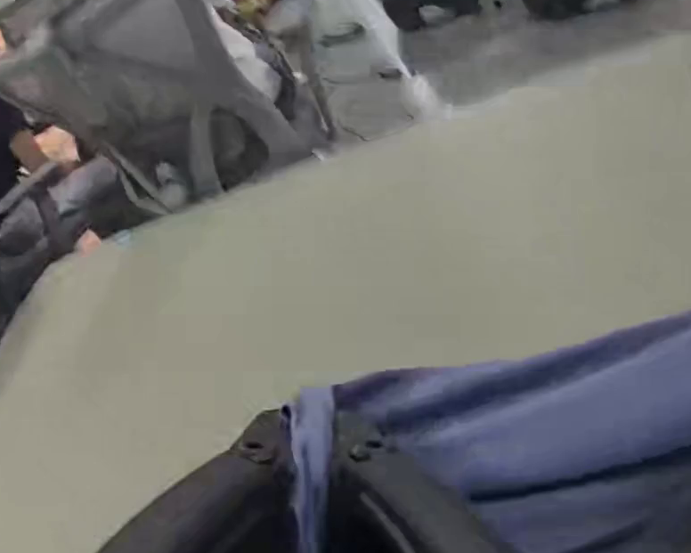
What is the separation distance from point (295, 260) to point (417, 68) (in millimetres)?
2266

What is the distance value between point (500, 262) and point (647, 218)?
17.5 cm

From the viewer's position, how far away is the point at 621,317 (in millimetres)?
427

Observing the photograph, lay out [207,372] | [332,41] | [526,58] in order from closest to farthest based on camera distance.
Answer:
[207,372]
[526,58]
[332,41]

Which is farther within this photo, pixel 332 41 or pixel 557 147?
pixel 332 41

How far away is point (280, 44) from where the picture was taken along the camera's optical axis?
3.674 ft

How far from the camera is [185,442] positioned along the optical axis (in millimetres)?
510

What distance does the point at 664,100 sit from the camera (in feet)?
2.141

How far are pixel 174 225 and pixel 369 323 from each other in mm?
552

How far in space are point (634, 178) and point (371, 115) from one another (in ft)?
6.100

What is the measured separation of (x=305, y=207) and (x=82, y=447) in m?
0.491

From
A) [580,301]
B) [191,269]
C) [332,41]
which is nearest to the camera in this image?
[580,301]

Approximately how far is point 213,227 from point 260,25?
56.5 cm

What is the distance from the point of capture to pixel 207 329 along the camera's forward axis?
2.145 ft

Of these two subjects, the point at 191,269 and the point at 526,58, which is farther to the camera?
the point at 526,58

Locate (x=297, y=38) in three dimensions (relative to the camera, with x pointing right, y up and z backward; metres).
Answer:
(-0.111, 0.575, -1.133)

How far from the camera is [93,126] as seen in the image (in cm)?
86.8

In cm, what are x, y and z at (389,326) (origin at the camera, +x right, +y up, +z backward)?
(4.7, -5.3, -53.9)

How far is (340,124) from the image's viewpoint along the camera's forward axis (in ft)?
7.688

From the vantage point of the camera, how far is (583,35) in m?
2.165

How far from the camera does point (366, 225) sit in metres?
0.703

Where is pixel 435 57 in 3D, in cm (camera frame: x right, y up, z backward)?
(52.9, 121.8, -265.0)

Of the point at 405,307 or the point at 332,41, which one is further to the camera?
the point at 332,41
